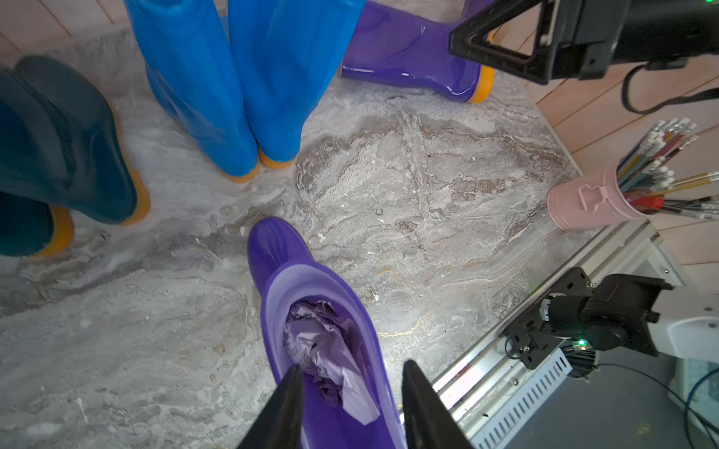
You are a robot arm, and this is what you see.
Determine the displacement, expressed in the gripper frame, that brings the fingertips to the dark teal boot seen at column 63, row 164. Answer in cm.
Approximately 26.8cm to the left, 3.4cm up and 17.2cm forward.
In this image, how far are the gripper's fingertips from the darker purple rubber boot seen at column 273, row 234? Answer in cm.
27.0cm in a straight line.
